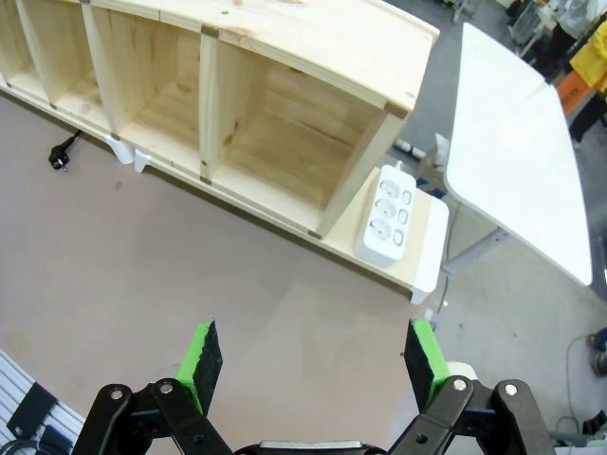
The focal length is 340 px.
Which of the spot at pixel (247, 14) and the spot at pixel (358, 252) is at the front, depth-wise? Tell me briefly. Looks like the spot at pixel (247, 14).
Depth of the spot at pixel (505, 411) from the viewer? Tell me briefly. 3.0 inches from the camera.
Say which is more distant from the camera: the spot at pixel (514, 374) or the spot at pixel (68, 226). Tell me briefly. The spot at pixel (514, 374), I'd say.
Camera-to-spot at pixel (525, 254) range? Tell me briefly. Approximately 77.0 inches.
What's the z-distance of the spot at pixel (565, 367) from the camera? Answer in a sentence. It's about 66.1 inches away.
What's the spatial distance between the spot at pixel (525, 254) and the spot at pixel (247, 14)? Tell me briefly. roughly 90.2 inches
